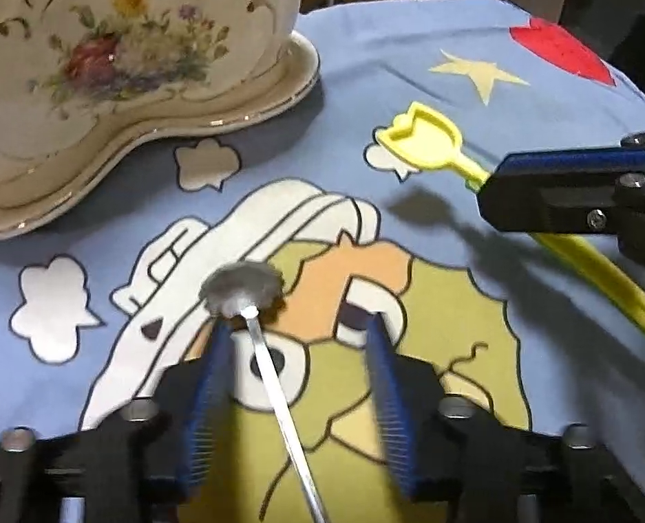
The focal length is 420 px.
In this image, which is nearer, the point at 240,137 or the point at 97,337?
the point at 97,337

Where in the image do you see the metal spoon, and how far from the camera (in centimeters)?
(275, 393), 12.0 centimeters

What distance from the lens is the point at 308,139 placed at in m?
0.179

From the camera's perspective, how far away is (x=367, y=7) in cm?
25.1

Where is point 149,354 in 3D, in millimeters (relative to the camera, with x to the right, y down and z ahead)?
(-54, 30, 125)

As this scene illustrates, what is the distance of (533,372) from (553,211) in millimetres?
56

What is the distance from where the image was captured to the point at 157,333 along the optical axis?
0.422 ft

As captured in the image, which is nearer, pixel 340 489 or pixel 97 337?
pixel 340 489

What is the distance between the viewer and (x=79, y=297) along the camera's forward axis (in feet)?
0.440

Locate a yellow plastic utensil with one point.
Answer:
(427, 142)

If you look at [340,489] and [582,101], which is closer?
[340,489]

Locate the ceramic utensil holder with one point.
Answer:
(80,32)

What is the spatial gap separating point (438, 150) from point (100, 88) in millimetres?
116

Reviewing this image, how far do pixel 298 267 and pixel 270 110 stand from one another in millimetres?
64

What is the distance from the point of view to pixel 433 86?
7.90 inches

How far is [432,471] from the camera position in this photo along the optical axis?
0.227 ft

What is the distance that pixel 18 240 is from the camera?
0.143 metres

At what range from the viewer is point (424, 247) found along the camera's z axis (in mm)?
150

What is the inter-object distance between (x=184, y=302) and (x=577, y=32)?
1.807ft

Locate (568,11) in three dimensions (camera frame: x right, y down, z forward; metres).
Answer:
(0.319, -0.307, 0.401)
